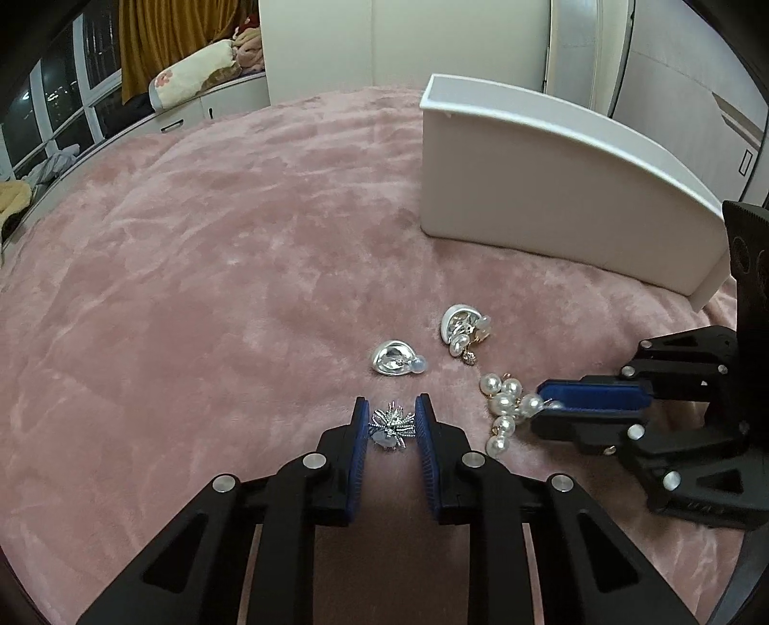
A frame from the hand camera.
**If a grasp were aimed at the exact centre of this view, on which side of the white box at (553, 193) would the gripper close, right or left?**
left

**After a horizontal flip of this frame, like a selfie preview, where would the white box at (553, 193) appear: left or right?**
left

